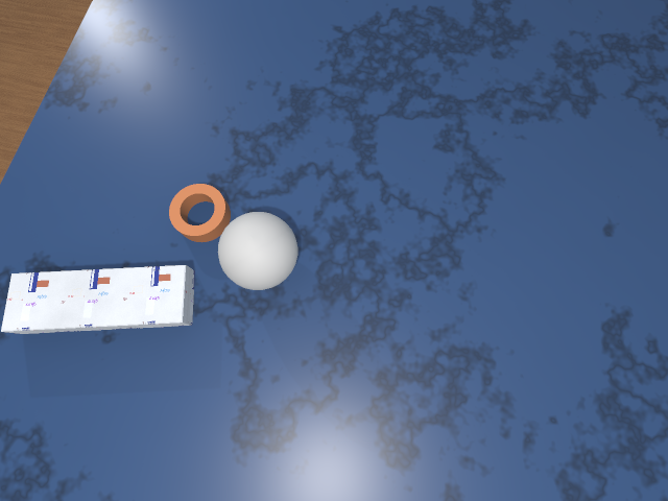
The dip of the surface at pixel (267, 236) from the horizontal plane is 24 deg.
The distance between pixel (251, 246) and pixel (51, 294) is 18.5 centimetres.
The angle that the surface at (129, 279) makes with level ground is 0 deg.
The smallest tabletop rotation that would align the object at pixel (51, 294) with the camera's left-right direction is 3 deg.
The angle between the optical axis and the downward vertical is 17 deg.
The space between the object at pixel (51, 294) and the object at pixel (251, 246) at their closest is 3.3 centimetres.
